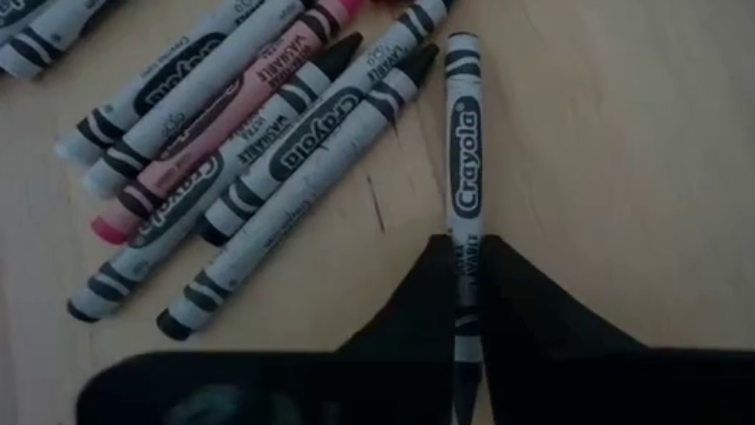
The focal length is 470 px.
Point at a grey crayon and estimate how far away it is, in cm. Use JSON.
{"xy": [221, 277], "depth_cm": 10.5}
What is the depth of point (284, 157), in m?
0.110
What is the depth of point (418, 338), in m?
0.061
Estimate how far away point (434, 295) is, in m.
0.074
